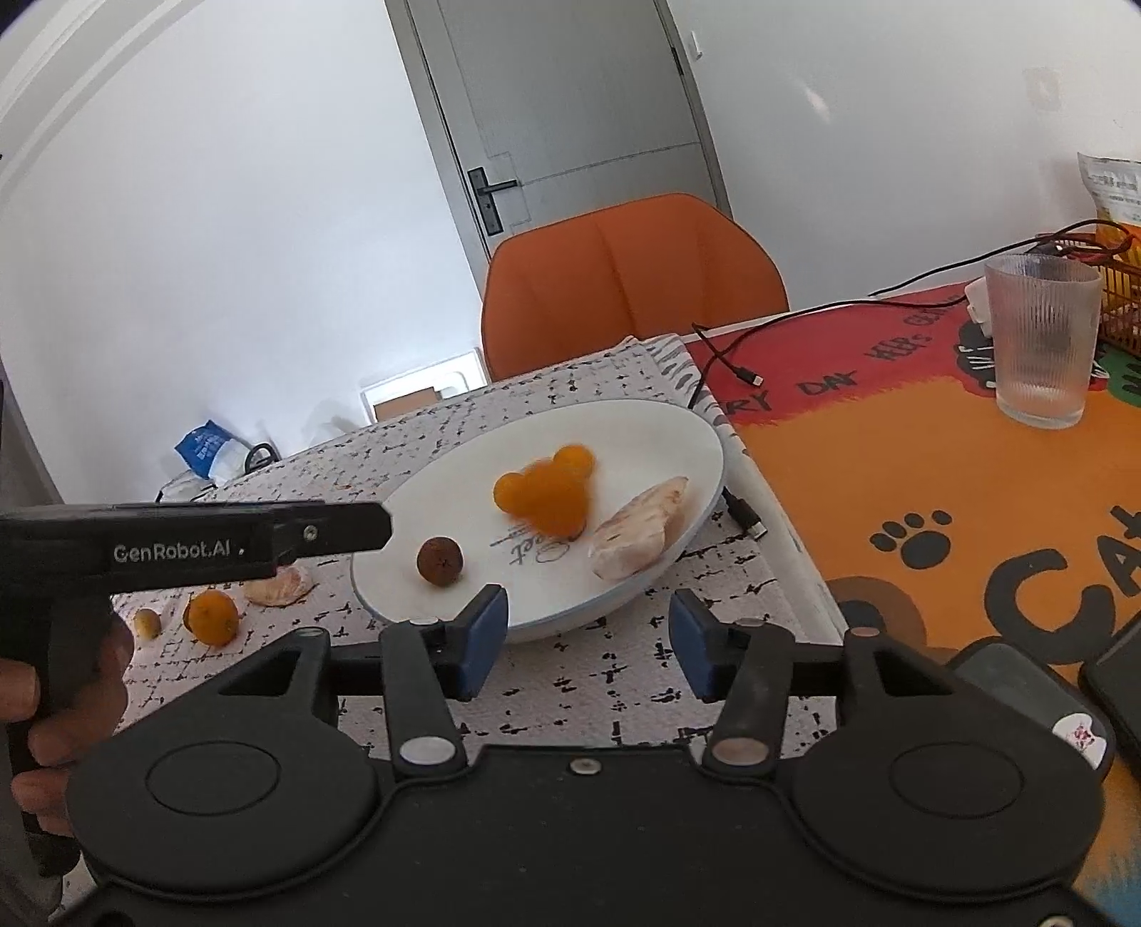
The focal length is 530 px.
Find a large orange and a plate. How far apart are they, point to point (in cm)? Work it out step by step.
Large orange: at (545, 491), depth ≈ 27.9 cm
Plate: at (670, 456), depth ≈ 29.6 cm
Gap across the image ≈ 7.1 cm
Depth gap = 29.6 − 27.9 = 1.7 cm
Straight-line distance = √(gap across the image² + depth gap²) = √(7.1² + 1.7²) = 7.3 cm
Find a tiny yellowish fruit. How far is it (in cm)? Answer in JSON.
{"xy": [147, 622], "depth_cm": 31.8}
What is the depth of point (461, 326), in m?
1.75
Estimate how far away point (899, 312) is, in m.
0.48
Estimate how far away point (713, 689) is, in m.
0.09
